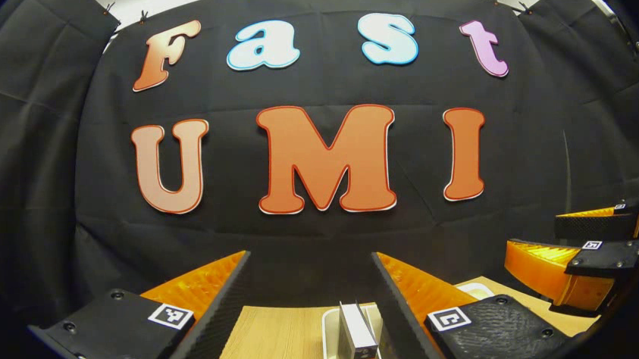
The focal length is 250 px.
What distance is the spot at pixel <244, 195> from the camera at in cm? Answer in JSON.
=> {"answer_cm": 65.7}
camera to the spot at pixel <273, 310> distance pls
I need it in cm. Answer in JSON.
=> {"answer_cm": 68.4}
What distance separates the spot at pixel <236, 65> from the camera in cm? Answer in JSON.
=> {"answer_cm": 64.3}
depth of the spot at pixel <148, 35>
I need it in cm. Answer in JSON.
=> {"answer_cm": 62.9}
